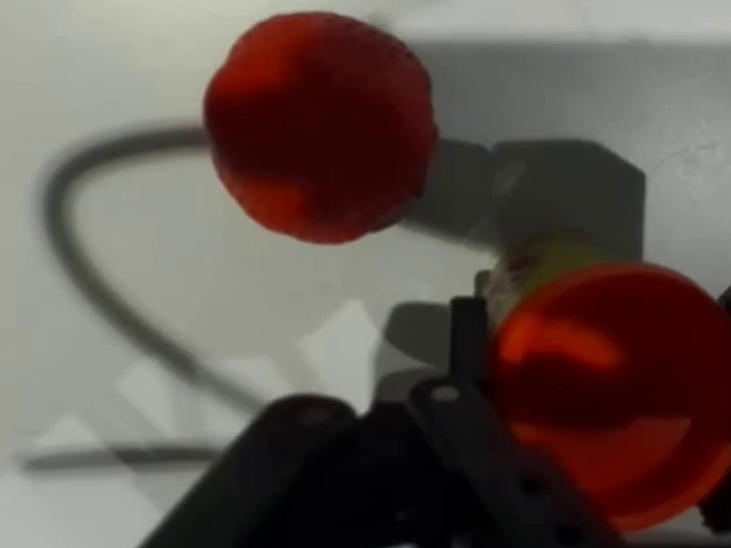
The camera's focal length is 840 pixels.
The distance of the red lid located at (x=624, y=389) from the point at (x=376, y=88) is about 7.2 centimeters.
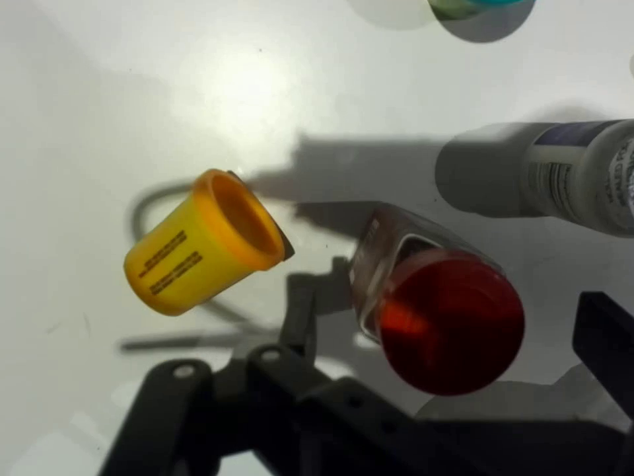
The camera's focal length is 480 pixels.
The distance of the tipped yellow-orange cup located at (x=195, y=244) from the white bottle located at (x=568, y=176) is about 15.3 centimeters.
